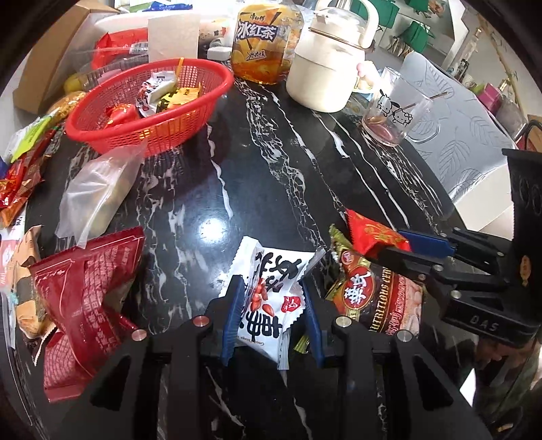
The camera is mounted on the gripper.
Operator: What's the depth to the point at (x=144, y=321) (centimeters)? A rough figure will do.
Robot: 11 cm
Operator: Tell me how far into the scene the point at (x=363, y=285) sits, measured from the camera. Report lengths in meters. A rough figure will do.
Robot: 0.10 m
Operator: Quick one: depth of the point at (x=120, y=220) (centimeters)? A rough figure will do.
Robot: 13 cm
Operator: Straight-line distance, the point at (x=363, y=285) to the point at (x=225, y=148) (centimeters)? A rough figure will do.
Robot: 17 cm
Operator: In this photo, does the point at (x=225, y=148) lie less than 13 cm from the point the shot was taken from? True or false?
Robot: false
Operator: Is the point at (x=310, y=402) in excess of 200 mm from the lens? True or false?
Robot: false
